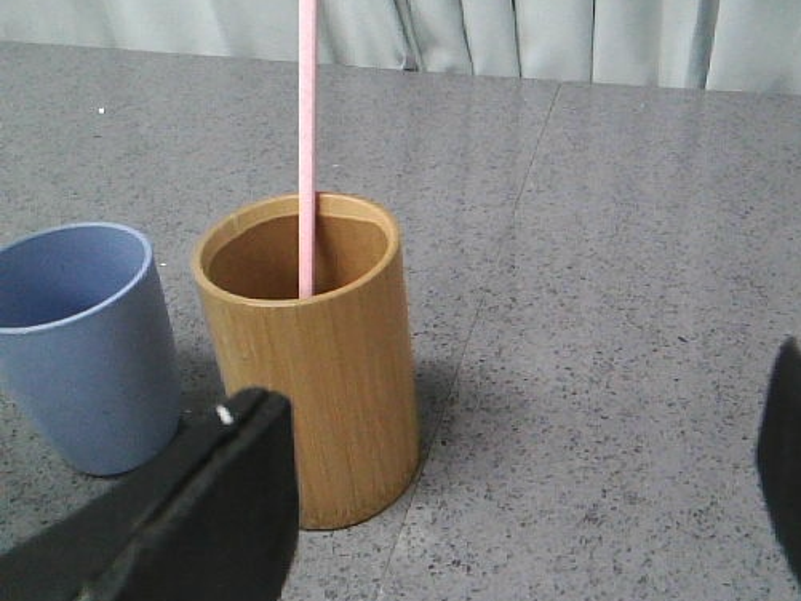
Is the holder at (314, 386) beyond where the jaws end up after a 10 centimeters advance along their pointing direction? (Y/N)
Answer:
Y
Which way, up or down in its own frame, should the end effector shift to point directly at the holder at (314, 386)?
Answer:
down
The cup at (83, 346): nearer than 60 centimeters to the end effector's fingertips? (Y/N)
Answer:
Y
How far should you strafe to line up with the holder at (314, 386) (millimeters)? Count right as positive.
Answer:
-80
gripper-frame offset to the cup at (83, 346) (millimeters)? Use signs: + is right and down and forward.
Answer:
(-181, 93, 193)
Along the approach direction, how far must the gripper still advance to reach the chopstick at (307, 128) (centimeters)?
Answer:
22.6
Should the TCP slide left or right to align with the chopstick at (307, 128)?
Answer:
left
